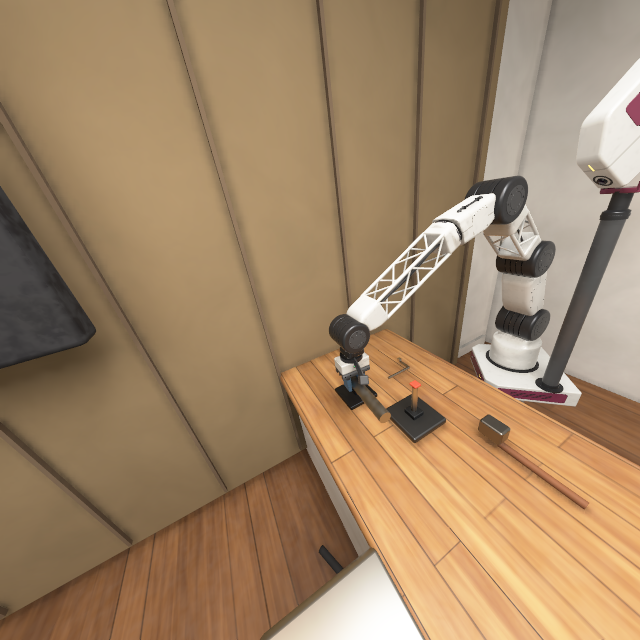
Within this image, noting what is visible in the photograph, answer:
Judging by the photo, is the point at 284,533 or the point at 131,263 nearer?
the point at 131,263

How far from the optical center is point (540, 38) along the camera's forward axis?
1.436 metres

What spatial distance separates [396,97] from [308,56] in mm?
428

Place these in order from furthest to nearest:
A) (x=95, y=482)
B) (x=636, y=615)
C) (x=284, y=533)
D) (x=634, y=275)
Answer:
(x=634, y=275)
(x=284, y=533)
(x=95, y=482)
(x=636, y=615)

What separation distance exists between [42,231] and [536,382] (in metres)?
1.915

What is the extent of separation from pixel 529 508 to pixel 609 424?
1.633m

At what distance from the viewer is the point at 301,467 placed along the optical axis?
1544 millimetres

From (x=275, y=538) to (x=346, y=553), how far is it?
383 millimetres

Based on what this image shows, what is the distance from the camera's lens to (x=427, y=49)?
100.6 centimetres

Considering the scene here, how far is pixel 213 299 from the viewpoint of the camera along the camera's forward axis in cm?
96.7

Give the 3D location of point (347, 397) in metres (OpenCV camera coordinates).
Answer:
(0.120, 0.338, 0.995)

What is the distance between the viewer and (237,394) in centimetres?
117.4

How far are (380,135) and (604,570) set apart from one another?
152.1 cm

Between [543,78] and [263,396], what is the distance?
270.3 centimetres

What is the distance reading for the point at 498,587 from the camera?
0.487m

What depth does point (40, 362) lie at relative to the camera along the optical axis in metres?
0.789

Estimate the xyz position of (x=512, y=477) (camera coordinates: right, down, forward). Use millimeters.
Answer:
(556, 455, 659)

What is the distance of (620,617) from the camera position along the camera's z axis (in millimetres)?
434

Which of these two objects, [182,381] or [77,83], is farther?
[182,381]

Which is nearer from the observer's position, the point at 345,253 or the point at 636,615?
the point at 636,615

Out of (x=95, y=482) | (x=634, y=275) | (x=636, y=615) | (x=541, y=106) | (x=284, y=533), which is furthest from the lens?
(x=541, y=106)

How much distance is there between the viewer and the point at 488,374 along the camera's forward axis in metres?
1.115

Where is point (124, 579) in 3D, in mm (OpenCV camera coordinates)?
(-1003, 1331, 1172)
